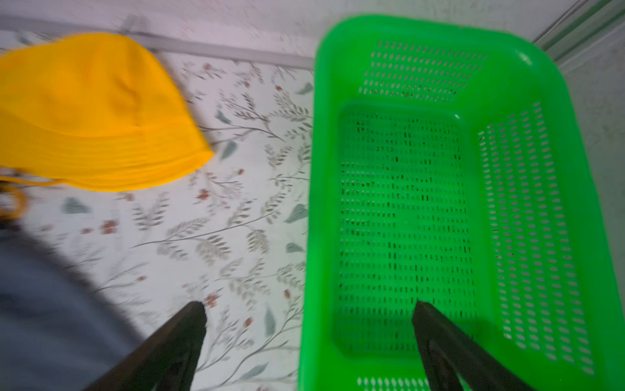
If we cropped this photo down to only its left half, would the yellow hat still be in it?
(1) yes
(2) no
(1)
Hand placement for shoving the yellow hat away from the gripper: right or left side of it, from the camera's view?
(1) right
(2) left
(1)
